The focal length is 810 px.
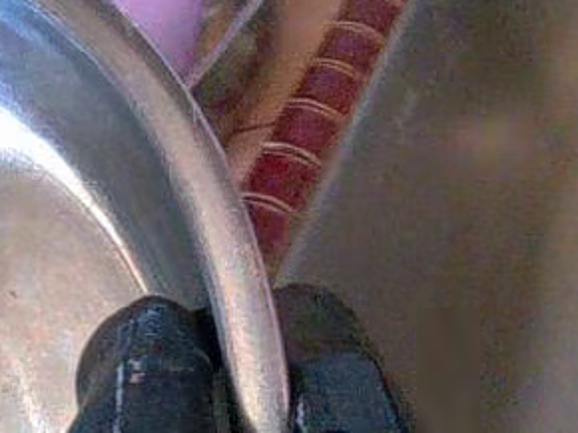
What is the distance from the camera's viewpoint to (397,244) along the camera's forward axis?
24.9 centimetres

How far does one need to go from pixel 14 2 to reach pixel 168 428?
2.50 inches

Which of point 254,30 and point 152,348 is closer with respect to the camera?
point 152,348

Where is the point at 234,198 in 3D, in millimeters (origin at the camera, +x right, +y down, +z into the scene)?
(-6, -2, 82)

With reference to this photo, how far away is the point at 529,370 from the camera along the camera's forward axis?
291mm

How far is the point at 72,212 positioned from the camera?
12.1 centimetres

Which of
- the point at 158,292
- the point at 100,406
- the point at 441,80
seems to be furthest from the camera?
the point at 441,80

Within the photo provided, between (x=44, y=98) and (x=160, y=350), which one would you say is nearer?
(x=160, y=350)

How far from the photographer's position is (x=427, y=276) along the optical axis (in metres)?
0.26

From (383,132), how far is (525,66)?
0.323 feet

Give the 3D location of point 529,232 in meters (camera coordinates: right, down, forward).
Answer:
(0.089, 0.007, 0.317)

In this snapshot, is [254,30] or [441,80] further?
[441,80]

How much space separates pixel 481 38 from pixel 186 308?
24.3 cm

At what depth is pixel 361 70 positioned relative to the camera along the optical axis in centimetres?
25.4

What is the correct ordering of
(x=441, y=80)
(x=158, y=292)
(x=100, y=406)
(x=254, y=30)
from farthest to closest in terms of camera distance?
(x=441, y=80)
(x=254, y=30)
(x=158, y=292)
(x=100, y=406)

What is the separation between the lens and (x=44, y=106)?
116 mm

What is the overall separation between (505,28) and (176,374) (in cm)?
27.4

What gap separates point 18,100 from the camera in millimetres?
120

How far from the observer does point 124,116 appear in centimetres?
9.5

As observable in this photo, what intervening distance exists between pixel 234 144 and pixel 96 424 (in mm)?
176

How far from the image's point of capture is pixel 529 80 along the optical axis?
12.87 inches

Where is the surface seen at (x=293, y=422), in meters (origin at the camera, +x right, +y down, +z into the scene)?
(0.000, 0.018, 0.071)

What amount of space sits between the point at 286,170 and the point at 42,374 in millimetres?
120
